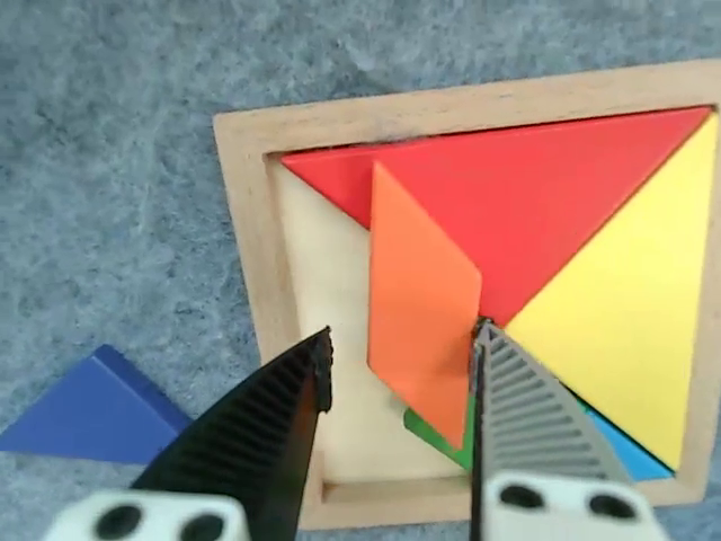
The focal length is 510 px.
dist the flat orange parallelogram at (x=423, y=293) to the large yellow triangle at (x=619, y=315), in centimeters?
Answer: 5.0 centimeters
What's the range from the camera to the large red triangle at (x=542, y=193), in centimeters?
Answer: 11.8 centimeters
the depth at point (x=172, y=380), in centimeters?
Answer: 14.7 centimeters
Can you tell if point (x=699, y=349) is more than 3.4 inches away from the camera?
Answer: yes
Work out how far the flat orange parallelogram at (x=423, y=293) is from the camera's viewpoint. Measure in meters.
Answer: 0.121 meters
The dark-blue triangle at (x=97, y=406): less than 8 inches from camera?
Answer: yes
